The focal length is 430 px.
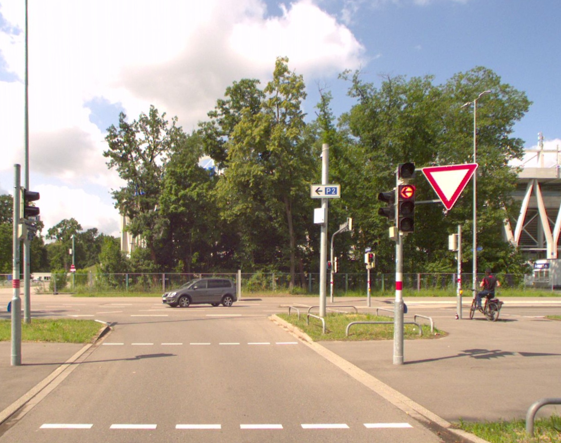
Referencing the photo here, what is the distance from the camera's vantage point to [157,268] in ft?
136

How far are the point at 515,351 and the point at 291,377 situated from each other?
5.10 m

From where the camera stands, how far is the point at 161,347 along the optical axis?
30.1ft

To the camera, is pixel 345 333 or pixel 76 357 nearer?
pixel 76 357

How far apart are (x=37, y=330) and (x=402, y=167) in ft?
31.6

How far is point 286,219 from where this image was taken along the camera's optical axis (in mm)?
43739

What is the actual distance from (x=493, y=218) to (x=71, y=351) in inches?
1759

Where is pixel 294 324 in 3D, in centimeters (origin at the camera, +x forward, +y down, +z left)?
(1285, 304, -34)

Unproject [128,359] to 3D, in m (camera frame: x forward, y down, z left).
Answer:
(7.76, 2.59, 2.94)

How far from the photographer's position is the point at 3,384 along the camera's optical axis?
5.40 metres

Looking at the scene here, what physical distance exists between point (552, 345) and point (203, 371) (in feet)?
25.1

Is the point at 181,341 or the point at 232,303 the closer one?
the point at 181,341

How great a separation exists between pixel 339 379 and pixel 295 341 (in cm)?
382

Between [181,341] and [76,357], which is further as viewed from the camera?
[181,341]

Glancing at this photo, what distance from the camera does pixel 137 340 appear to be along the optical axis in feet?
33.2

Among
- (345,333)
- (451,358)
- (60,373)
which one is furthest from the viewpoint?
(345,333)

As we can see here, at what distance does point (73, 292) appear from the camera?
1550 inches

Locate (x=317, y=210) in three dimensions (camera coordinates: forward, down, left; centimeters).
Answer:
(4536, -103, -332)

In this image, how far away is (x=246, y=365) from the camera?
745 cm

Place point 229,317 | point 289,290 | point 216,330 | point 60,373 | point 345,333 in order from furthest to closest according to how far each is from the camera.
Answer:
1. point 289,290
2. point 229,317
3. point 216,330
4. point 345,333
5. point 60,373

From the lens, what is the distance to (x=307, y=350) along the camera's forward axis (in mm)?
9143

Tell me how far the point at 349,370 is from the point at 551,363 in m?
3.49

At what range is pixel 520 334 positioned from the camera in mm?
11808
